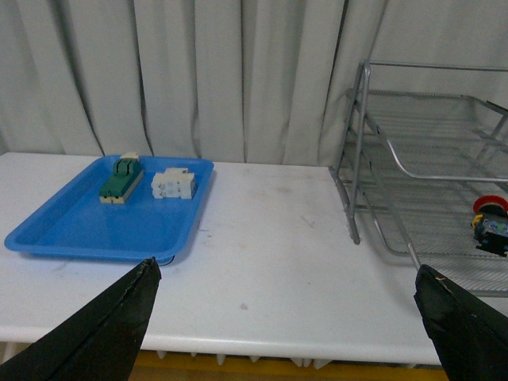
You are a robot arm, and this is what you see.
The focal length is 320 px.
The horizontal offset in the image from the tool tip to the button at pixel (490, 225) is 0.271 meters right.
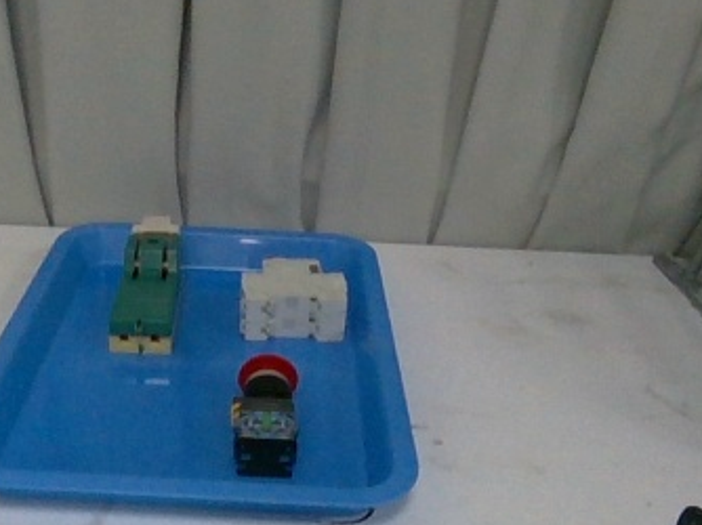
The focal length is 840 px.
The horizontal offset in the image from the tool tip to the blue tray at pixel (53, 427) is 0.124 meters left.
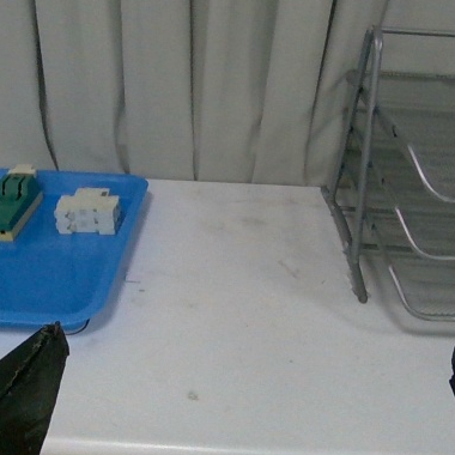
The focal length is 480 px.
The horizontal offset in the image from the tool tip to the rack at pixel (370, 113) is 0.160 meters right.
